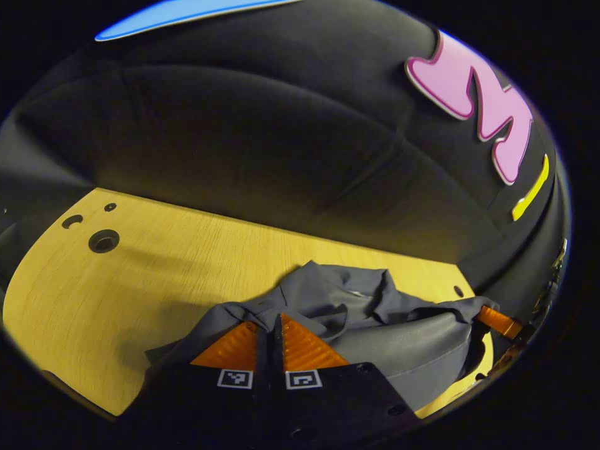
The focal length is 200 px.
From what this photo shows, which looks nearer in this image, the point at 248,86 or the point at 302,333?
the point at 302,333

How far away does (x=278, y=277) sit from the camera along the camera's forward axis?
0.285 m

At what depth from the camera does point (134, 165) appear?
21.2 centimetres

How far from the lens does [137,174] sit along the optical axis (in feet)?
0.748

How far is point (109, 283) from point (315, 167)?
316 mm

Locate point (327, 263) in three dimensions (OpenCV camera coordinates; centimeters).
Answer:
(5.0, 7.6, 34.2)

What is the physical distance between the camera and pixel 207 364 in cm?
6.2

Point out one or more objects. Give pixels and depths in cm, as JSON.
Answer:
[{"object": "wooden table", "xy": [153, 269], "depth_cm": 20.7}, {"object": "grey garment", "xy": [353, 300], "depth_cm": 27.6}]

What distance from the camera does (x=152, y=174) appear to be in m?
0.231

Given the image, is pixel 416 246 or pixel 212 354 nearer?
pixel 212 354

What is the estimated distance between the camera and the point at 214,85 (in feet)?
0.437

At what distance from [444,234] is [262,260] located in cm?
38.7

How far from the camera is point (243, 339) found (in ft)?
0.310

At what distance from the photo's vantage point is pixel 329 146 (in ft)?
0.662

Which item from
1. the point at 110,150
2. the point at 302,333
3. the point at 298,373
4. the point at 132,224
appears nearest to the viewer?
the point at 298,373

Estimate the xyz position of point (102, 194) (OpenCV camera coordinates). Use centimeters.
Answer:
(-39.7, -7.7, 25.2)

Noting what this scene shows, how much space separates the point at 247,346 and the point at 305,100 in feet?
0.729

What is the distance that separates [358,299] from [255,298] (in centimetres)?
15.6
